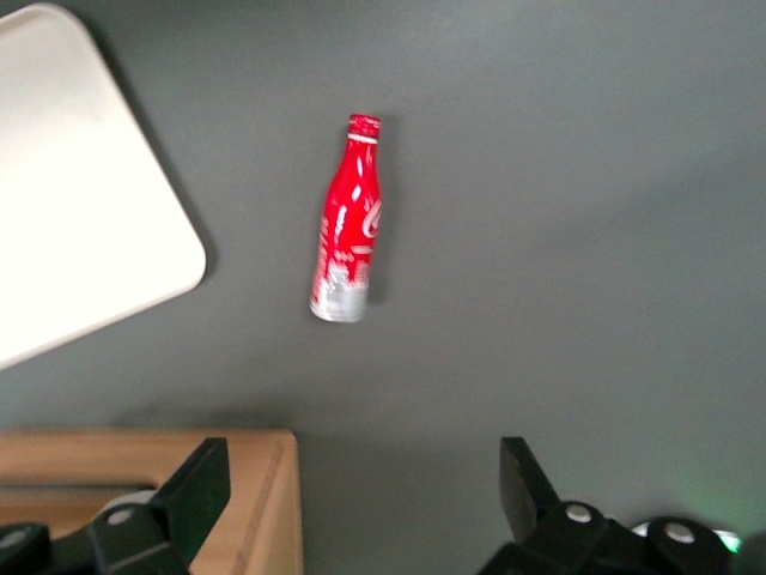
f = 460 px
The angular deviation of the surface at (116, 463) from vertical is 0 deg.
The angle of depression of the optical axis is 74 deg.
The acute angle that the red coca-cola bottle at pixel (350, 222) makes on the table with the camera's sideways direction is 81 deg.
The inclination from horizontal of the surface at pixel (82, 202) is 1 deg.
